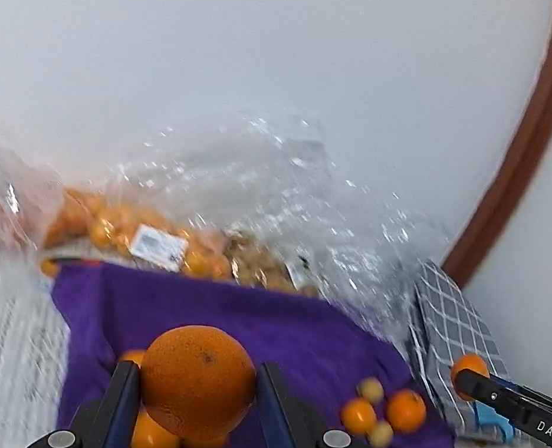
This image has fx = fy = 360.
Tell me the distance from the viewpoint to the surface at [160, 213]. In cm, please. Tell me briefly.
40.4 centimeters from the camera.
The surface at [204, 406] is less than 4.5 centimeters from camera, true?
no
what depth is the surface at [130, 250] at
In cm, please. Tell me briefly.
Close to 36.7 centimeters.
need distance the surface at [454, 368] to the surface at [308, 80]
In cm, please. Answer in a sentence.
That's roughly 37.6 centimeters.
